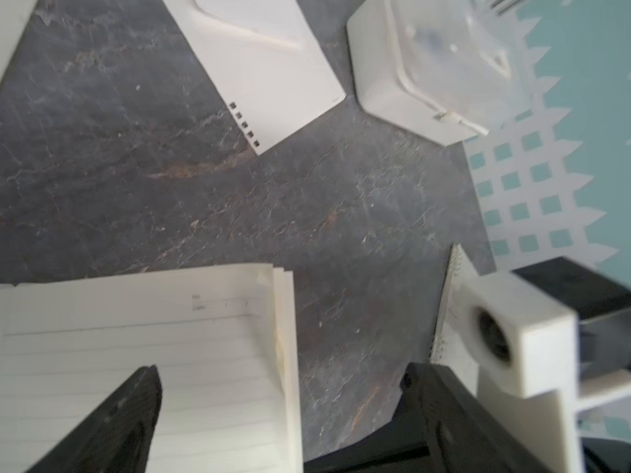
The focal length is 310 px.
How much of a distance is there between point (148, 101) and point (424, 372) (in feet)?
0.78

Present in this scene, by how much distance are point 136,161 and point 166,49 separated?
10.0cm

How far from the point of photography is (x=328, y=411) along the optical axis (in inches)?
11.11

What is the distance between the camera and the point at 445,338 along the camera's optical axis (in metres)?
0.42

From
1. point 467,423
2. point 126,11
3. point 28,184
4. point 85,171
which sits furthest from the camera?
point 126,11

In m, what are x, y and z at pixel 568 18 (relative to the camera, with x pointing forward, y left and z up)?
(0.581, -0.453, 0.372)

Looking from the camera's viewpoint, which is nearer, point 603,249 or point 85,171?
point 85,171

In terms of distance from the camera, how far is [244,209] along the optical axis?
0.847 ft

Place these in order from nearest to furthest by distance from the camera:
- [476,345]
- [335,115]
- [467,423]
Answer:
[467,423]
[476,345]
[335,115]

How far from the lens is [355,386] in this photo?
1.019 feet

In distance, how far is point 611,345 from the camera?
114 mm

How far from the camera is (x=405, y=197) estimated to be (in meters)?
0.44

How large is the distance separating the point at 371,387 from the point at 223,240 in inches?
8.11

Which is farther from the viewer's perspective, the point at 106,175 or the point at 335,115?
the point at 335,115

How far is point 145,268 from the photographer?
0.646 feet

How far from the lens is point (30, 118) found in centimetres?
16.4

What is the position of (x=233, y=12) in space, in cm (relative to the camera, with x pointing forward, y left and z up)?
(28.3, 8.2, 20.8)

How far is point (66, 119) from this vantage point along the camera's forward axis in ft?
0.58

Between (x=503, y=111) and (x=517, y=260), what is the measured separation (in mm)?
319

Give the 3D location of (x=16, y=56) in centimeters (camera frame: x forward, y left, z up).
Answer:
(16.3, 18.4, 10.3)

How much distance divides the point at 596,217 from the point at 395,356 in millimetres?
471

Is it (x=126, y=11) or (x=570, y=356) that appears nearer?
(x=570, y=356)

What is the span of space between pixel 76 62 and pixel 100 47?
2.1 centimetres
